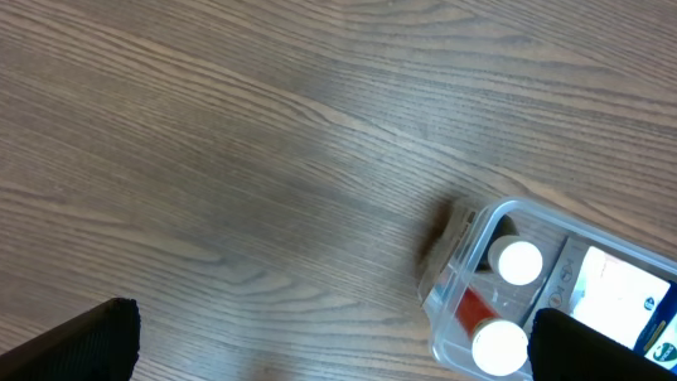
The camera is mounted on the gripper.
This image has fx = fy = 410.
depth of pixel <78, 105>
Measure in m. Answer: Close to 0.355 metres.
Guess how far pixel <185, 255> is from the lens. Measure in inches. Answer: Pixel <185, 255> sits about 14.8 inches away.
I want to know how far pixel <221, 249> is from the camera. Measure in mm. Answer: Roughly 376 millimetres from the viewpoint.
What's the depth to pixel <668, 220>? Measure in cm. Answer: Roughly 39.2 centimetres.
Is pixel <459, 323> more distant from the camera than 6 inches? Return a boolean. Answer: True
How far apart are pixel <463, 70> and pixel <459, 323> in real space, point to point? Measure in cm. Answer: That's roughly 21.7 centimetres.
